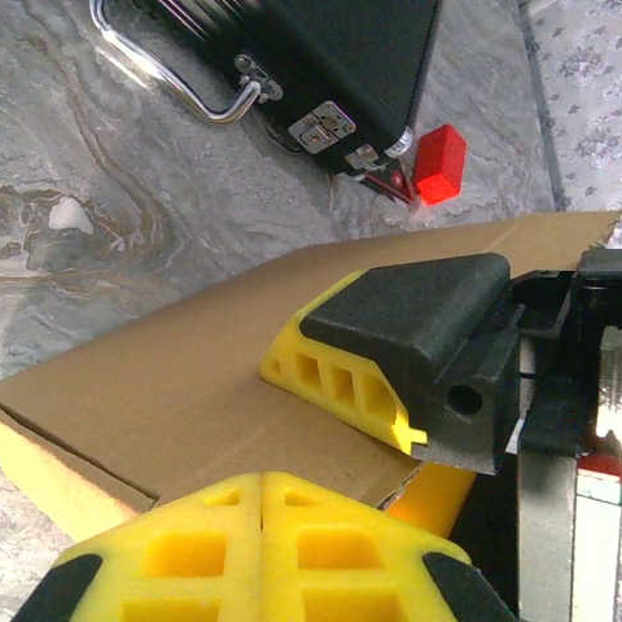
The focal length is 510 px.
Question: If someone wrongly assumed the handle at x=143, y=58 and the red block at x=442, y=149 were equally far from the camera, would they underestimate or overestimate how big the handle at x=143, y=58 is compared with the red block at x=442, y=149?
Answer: overestimate

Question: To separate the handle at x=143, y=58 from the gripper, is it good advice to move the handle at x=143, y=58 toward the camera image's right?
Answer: no

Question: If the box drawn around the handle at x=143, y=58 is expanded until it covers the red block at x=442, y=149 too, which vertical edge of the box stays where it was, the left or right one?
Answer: left

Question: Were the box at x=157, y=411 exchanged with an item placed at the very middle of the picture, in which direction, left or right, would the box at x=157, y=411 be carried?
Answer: right

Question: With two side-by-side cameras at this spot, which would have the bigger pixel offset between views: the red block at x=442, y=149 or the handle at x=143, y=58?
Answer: the handle

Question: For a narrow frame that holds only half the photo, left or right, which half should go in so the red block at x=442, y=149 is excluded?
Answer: left

